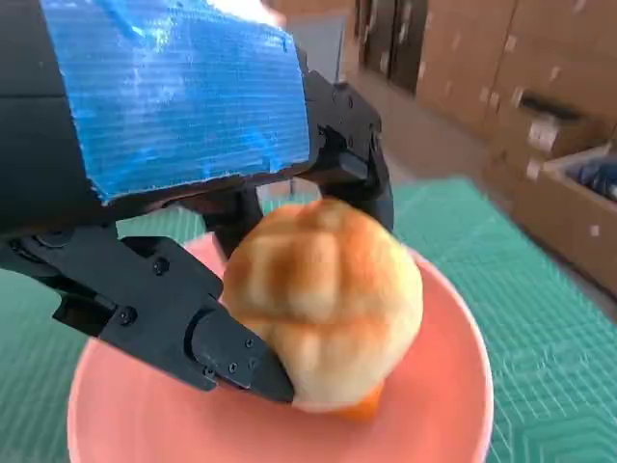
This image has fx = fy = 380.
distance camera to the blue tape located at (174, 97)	63 millimetres
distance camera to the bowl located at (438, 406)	191 millimetres
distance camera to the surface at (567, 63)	1386 millimetres
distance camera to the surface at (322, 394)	109 millimetres
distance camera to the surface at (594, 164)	1284 millimetres
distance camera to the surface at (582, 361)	283 millimetres
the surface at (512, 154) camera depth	1500 millimetres
